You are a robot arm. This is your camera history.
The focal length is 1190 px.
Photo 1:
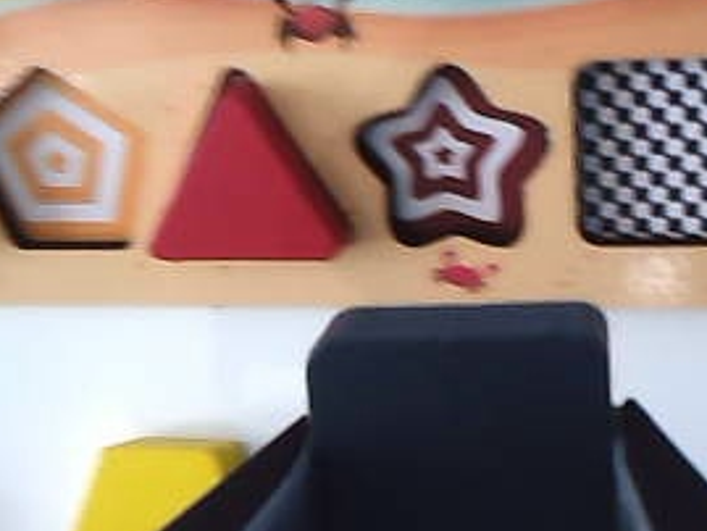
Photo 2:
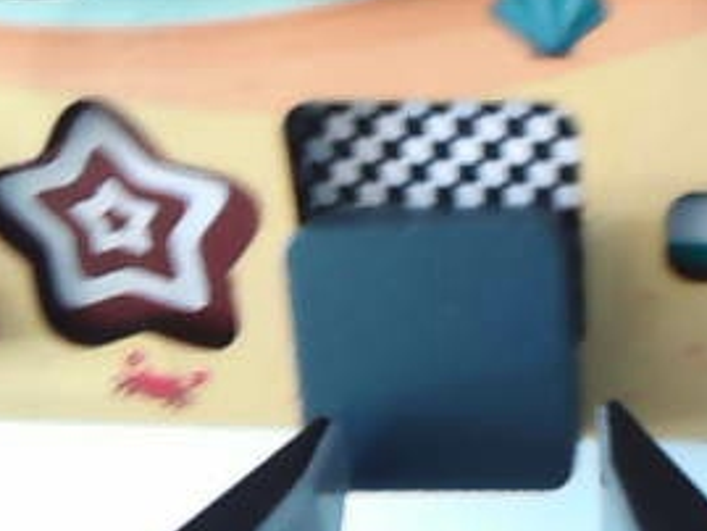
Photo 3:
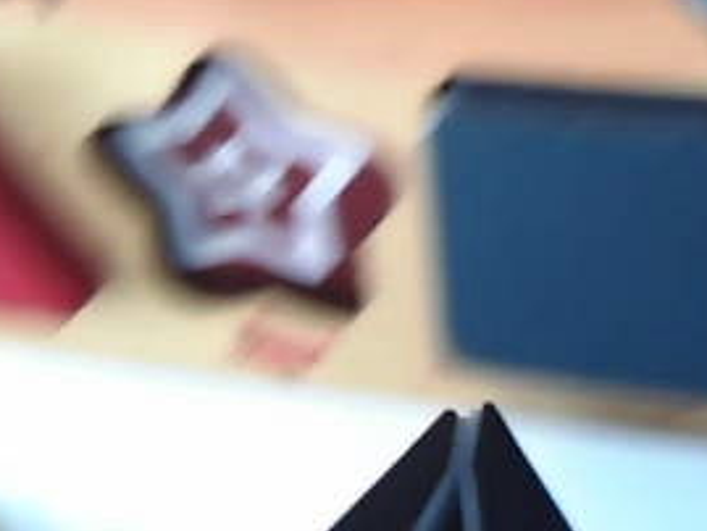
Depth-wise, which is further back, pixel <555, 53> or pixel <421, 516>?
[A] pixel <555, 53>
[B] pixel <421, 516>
[A] pixel <555, 53>
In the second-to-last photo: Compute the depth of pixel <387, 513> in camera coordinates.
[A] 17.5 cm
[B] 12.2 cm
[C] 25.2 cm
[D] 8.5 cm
[A] 17.5 cm
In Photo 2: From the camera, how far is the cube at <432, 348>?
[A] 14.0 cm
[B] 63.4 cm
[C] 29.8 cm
[A] 14.0 cm
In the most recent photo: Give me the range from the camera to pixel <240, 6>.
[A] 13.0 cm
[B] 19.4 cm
[A] 13.0 cm
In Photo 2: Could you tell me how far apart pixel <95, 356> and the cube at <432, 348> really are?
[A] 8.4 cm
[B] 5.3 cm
[B] 5.3 cm
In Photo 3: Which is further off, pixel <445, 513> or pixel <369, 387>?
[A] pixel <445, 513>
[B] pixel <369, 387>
[B] pixel <369, 387>
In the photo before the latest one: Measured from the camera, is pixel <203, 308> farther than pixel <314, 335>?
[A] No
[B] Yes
[B] Yes
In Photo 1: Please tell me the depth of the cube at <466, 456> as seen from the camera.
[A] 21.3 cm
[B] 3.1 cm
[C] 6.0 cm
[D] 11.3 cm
[D] 11.3 cm
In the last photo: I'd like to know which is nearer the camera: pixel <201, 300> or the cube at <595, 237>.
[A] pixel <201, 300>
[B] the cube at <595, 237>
[B] the cube at <595, 237>
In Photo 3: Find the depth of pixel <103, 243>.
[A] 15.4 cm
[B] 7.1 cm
[A] 15.4 cm
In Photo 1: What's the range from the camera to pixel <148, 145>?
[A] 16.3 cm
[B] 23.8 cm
[B] 23.8 cm
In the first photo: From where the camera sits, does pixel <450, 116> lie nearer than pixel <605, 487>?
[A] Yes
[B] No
[B] No
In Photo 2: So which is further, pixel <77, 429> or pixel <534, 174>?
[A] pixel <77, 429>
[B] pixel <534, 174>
[A] pixel <77, 429>
